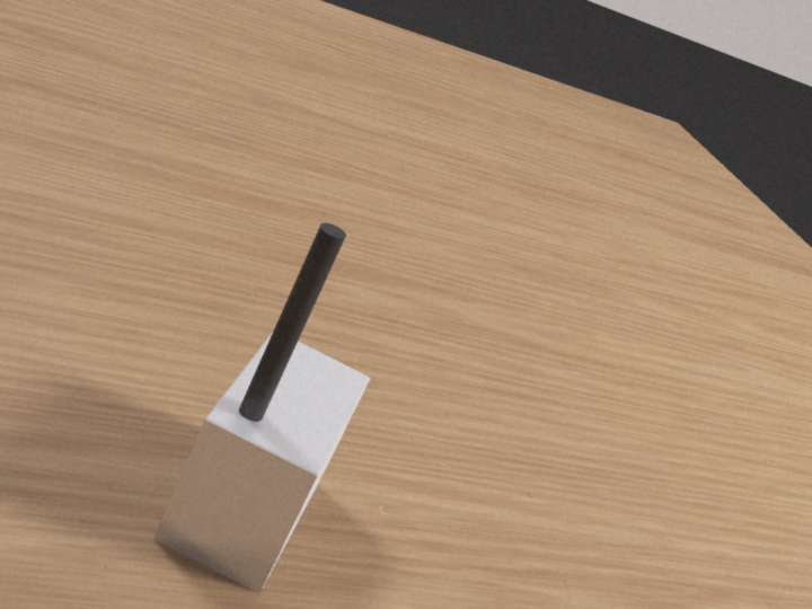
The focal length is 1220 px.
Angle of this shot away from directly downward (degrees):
65
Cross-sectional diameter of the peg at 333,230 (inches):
0.3
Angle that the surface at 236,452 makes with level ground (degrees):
90
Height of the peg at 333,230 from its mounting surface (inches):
2.5
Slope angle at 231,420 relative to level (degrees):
0
